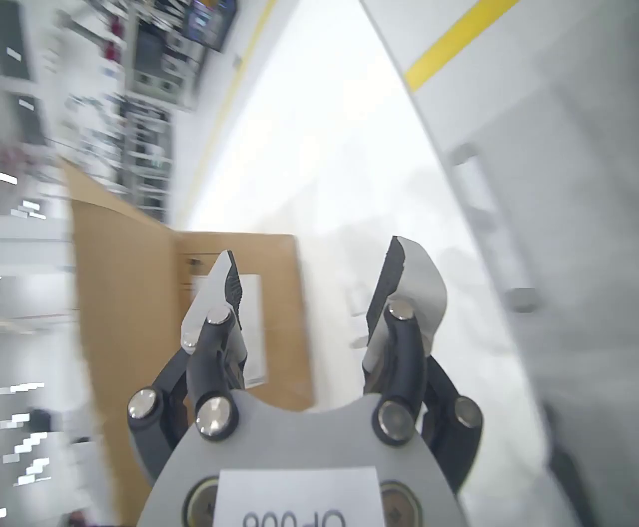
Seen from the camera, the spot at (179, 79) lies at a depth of 2.88 meters.
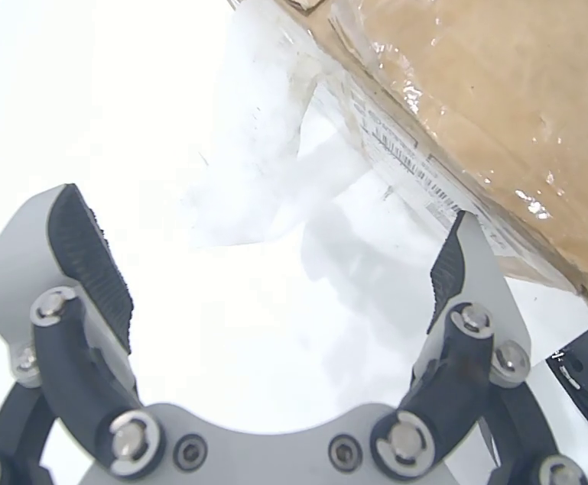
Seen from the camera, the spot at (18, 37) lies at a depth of 0.35 meters.
